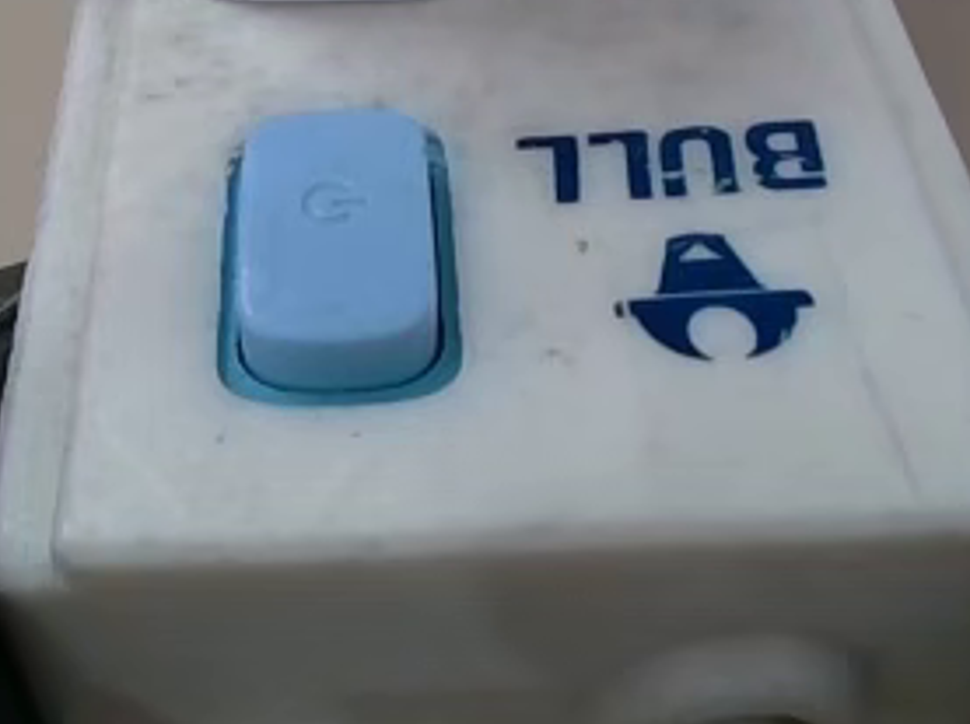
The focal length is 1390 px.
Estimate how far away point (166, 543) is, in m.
0.065
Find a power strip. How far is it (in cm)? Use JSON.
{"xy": [698, 442], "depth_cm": 6.8}
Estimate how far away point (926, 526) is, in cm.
6.6
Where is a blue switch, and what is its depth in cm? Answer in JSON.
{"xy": [334, 267], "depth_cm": 7.2}
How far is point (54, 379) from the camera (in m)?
0.071
